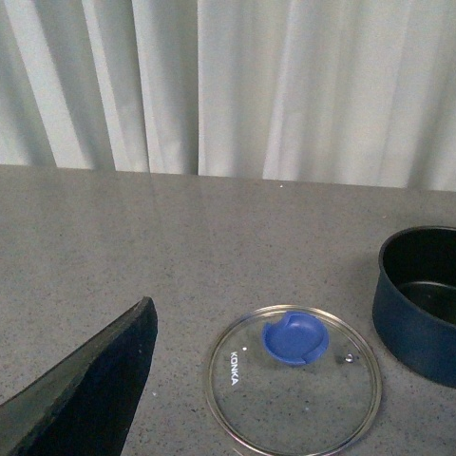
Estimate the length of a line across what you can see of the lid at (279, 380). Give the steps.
True size ≈ 16.2 cm
Edge pixels: (206, 380), (380, 380)
Apparent size = 380 − 206 = 174 px
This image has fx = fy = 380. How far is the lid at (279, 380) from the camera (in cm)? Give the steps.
Depth = focal length × true size / apparent size = 380 × 16.2 / 174 = 35.4 cm
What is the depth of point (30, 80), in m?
0.669
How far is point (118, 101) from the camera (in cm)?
66.9
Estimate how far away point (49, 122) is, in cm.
71.0
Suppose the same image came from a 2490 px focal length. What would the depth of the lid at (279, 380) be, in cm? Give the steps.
Depth = focal length × true size / apparent size = 2490 × 16.2 / 174 = 231.8 cm
